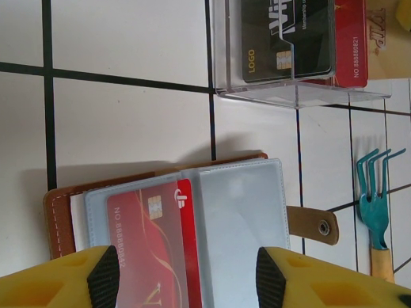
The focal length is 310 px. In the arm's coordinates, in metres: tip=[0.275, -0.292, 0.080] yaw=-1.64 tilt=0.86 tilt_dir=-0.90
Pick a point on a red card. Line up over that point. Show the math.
Red card: pixel (157, 252)
Where the gripper would land: (104, 232)
Gap right in the image ≈ 0.029 m
Gap up in the image ≈ -0.013 m
Image right, in the arm's axes = (cos(yaw), sin(yaw)) = (cos(-1.64), sin(-1.64)) = (-0.069, -0.998)
Image up, in the arm's axes = (-sin(yaw), cos(yaw)) = (0.998, -0.069)
Move = gap right * image right + gap up * image up = 0.029 * (-0.069, -0.998) + (-0.013) * (0.998, -0.069) = (-0.015, -0.028) m
New position = tip + move = (0.275, -0.292) + (-0.015, -0.028) = (0.260, -0.320) m
Distance to move = sqrt((-0.015)^2 + (-0.028)^2) = 0.032 m
Lined up before the move (within 0.02 m)? 0.032 >= 0.02, so no
